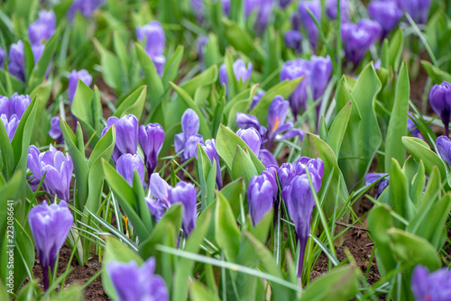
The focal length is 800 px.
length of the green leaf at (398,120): 13 cm.
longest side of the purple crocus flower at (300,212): 10 cm.
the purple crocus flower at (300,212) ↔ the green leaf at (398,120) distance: 22 cm.
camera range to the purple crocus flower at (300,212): 80 cm.
